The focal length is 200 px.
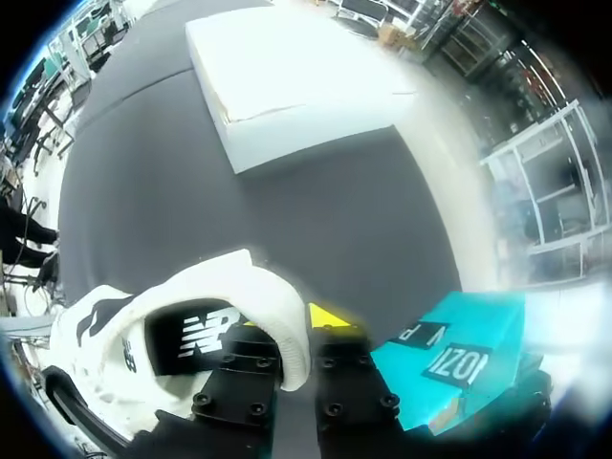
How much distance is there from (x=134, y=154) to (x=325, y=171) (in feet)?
1.024

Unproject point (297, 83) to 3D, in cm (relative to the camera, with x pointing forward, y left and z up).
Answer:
(17.7, 0.2, 16.2)

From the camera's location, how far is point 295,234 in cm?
24.9

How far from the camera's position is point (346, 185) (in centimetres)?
27.4

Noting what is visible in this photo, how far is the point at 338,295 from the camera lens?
244mm

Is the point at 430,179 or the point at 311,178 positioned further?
the point at 430,179

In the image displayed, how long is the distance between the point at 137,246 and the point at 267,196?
7.71 inches

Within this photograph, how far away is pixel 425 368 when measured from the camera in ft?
0.473

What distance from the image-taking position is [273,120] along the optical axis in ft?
0.590

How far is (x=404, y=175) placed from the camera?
0.298m

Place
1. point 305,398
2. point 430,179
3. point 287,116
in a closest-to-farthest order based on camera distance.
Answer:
point 287,116 < point 305,398 < point 430,179

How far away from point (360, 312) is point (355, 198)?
15.6 centimetres

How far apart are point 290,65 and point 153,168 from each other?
0.777ft

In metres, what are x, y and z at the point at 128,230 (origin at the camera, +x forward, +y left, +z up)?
(0.210, 0.242, 0.002)

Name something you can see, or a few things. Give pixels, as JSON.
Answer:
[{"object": "white sneaker", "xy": [230, 283]}]

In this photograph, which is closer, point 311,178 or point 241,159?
point 241,159

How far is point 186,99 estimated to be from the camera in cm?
26.0

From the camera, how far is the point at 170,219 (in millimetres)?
225
